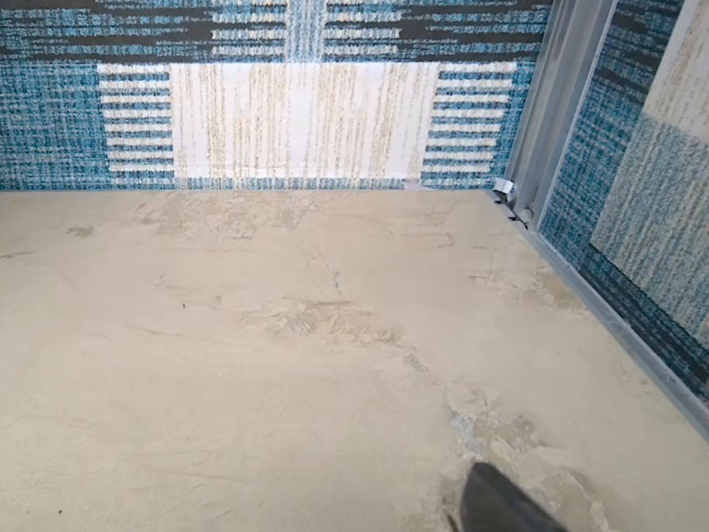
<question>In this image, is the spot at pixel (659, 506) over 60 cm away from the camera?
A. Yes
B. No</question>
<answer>B</answer>
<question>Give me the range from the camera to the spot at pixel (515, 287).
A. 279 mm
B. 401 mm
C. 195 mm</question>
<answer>B</answer>
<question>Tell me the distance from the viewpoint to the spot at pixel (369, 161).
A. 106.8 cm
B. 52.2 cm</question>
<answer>B</answer>
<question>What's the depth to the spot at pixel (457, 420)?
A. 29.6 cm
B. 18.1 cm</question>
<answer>A</answer>
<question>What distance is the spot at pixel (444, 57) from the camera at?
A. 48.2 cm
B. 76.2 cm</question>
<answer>A</answer>
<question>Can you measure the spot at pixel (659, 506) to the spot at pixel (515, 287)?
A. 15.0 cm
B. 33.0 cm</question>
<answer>A</answer>
